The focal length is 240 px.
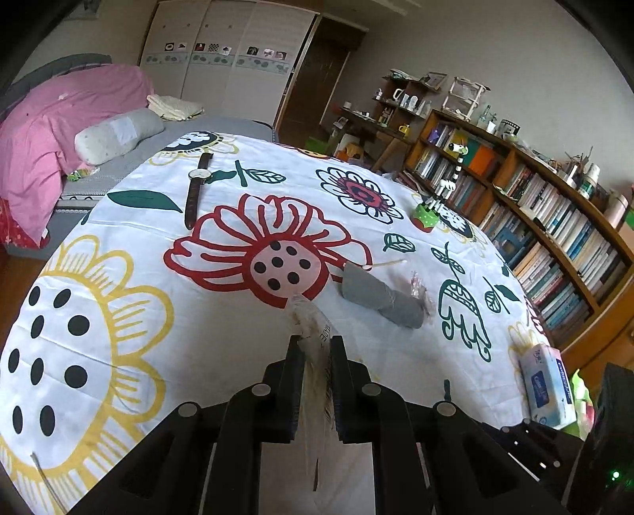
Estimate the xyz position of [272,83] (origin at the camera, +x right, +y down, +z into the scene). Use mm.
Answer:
(-613, -2596, 2438)

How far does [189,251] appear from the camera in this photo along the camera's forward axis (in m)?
0.19

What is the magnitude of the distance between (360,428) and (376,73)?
390.5cm

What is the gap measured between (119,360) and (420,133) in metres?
1.93

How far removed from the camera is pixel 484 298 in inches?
12.44

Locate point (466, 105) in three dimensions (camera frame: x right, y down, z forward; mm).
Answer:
(954, -1126, 1066)

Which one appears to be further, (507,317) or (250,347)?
(507,317)

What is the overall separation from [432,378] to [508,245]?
3.663 ft

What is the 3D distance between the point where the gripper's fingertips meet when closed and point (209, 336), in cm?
7.5

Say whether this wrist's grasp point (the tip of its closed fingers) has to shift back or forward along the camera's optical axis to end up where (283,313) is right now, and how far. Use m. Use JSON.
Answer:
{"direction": "forward", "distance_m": 0.051}

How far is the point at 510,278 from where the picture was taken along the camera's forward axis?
1.417ft

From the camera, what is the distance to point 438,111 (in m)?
1.24

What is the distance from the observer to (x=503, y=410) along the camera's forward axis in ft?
0.60

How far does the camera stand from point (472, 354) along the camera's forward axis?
0.736 feet

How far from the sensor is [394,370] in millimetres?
180

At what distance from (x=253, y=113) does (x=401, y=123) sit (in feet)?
6.63

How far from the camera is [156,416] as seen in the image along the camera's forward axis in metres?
0.10

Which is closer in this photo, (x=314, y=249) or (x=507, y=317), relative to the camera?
(x=314, y=249)

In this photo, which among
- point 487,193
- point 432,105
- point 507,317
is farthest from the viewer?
point 432,105

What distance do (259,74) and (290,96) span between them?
66.9 centimetres

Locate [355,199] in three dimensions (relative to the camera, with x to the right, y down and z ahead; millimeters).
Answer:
(55, -121, 356)

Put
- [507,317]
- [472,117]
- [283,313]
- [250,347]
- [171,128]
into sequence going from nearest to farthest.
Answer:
[250,347] < [283,313] < [507,317] < [472,117] < [171,128]

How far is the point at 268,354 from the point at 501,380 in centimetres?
26.8

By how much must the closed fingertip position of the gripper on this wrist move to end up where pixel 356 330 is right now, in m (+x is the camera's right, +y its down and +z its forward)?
(0.031, 0.007, 0.064)

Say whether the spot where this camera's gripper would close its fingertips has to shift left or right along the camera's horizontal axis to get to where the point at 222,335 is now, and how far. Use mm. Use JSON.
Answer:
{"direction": "left", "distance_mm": 65}

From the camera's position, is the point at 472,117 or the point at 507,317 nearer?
the point at 507,317

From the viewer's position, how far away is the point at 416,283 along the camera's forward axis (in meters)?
0.23
